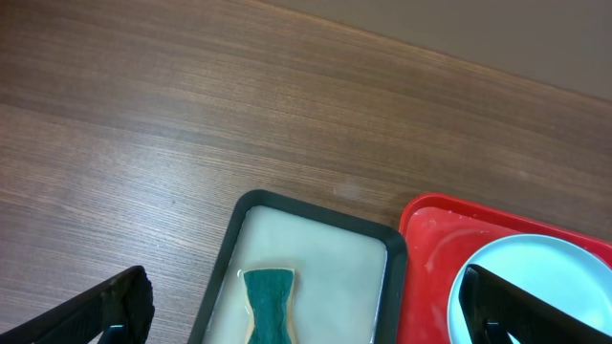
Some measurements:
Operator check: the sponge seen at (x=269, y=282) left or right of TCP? left
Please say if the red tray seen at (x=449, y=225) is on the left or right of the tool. right
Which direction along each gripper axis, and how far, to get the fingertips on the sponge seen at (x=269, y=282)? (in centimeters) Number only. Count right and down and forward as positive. [-3.6, 16.0, 15.7]
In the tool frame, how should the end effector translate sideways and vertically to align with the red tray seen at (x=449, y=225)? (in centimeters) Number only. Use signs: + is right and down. [17.6, 15.3]
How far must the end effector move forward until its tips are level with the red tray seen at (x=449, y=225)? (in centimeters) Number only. 24.1
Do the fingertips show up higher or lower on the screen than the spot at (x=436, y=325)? Higher.
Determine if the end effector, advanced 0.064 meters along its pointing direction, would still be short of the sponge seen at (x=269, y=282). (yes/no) Yes.
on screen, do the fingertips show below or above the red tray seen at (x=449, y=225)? Below.
